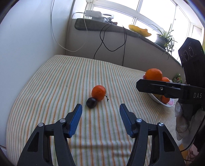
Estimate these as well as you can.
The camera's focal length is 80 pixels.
camera range to the spot at pixel (76,84): 206 mm
the spot at pixel (96,126) z distance from camera: 136 mm
distance camera to the dark plum seen at (91,102): 161 mm
estimated depth of the tangerine seen at (98,92): 171 mm
depth separation the striped tablecloth seen at (51,89) to the yellow dish seen at (139,30): 221 mm
farther of the sill seen at (91,25) and the spot at pixel (136,89): the sill seen at (91,25)
